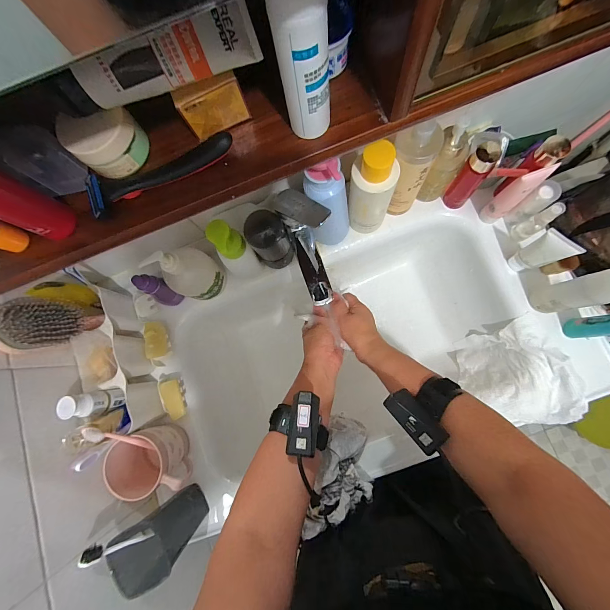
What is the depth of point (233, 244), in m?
0.46
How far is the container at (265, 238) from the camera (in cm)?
49.1
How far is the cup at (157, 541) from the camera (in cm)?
45.6
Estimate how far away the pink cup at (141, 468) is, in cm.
49.1
